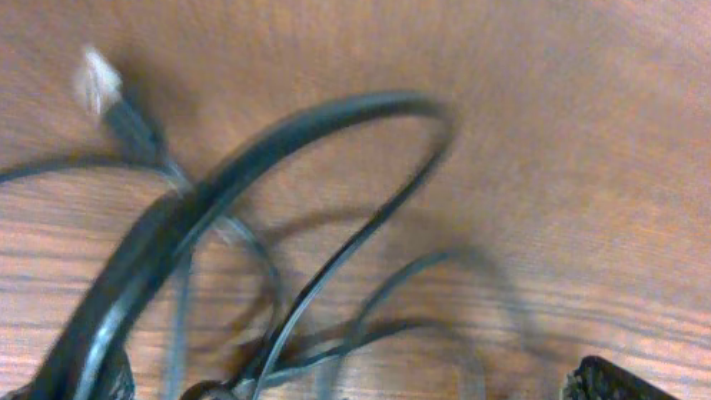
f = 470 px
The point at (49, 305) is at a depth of 14 centimeters.
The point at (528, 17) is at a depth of 20 centimeters.
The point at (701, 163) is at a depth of 24 centimeters.
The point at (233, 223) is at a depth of 15 centimeters.
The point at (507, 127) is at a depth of 19 centimeters.
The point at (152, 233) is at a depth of 15 centimeters.
